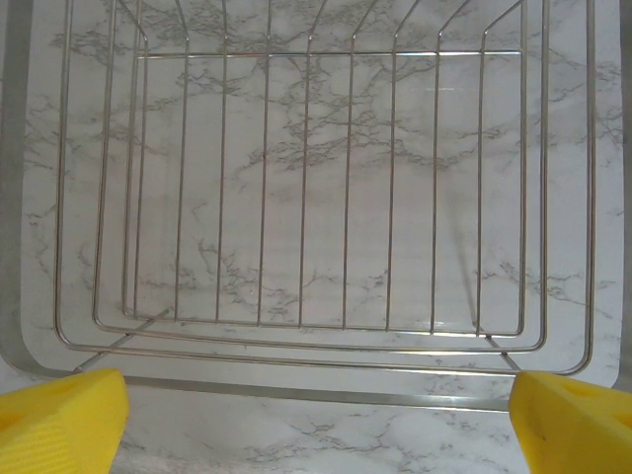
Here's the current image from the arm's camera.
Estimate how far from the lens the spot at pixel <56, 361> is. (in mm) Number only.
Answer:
310
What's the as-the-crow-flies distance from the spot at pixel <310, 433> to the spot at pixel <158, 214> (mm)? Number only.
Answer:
206
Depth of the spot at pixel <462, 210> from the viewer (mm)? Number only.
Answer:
289
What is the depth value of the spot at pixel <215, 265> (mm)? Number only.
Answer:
303
